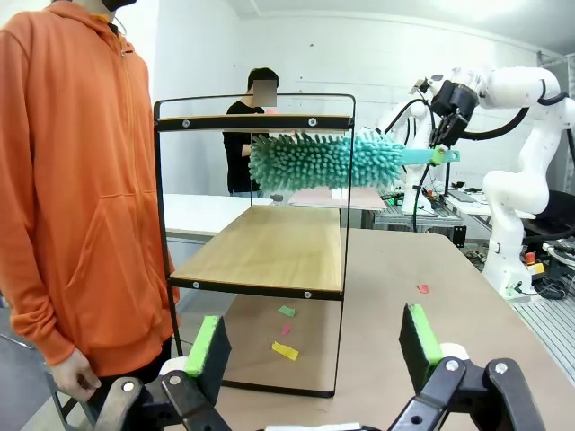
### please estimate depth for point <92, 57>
41.2 cm

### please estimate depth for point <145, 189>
57.8 cm

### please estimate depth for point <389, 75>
329.6 cm

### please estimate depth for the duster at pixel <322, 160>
54.7 cm

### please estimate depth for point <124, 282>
48.0 cm

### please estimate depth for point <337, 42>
325.0 cm

